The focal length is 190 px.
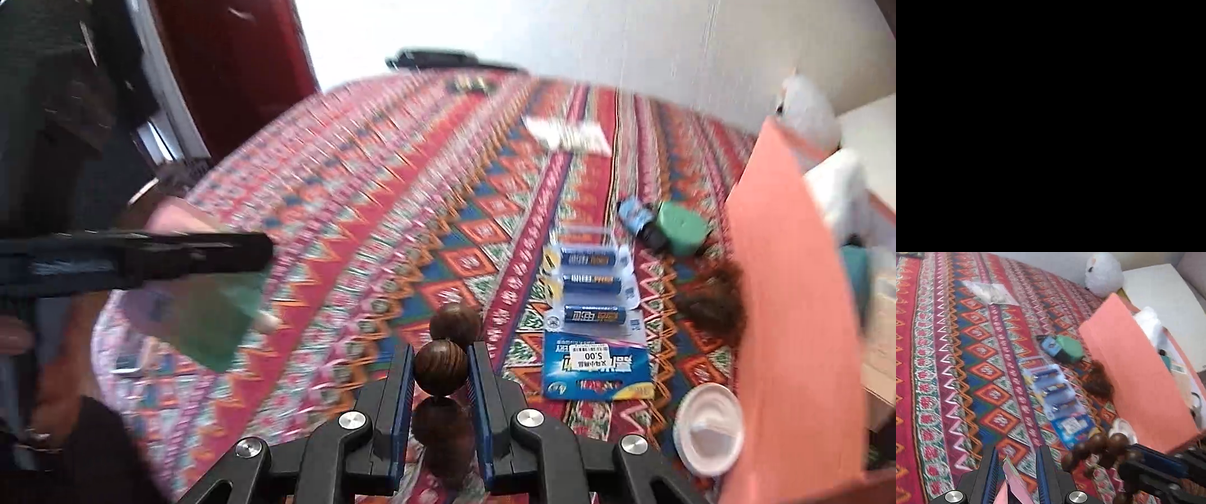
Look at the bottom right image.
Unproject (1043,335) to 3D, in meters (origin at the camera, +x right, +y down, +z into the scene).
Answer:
(-0.015, -0.094, 0.420)

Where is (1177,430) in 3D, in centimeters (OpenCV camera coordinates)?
(22.1, 8.3, 27.0)

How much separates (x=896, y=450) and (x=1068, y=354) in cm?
33.3

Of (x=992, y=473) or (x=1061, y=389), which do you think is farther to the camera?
(x=1061, y=389)

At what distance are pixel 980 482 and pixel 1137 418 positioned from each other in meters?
0.34

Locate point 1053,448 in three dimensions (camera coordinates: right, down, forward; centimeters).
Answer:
(0.6, 10.0, 26.3)

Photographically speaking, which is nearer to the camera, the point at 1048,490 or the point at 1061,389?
the point at 1048,490

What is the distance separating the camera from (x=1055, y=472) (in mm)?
87

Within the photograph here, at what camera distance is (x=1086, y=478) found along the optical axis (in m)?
0.24

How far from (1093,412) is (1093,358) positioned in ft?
0.50

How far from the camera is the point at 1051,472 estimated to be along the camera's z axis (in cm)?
8.6

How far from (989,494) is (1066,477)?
0.128 ft

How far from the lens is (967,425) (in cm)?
21.3

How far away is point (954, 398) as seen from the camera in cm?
22.4

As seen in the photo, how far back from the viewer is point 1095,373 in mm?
398

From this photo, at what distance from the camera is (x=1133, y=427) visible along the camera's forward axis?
34.4 centimetres

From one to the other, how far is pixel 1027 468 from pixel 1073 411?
0.14 metres

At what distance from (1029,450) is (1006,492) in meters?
0.18

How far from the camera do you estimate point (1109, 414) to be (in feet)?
1.23

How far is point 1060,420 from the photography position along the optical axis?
11.85 inches
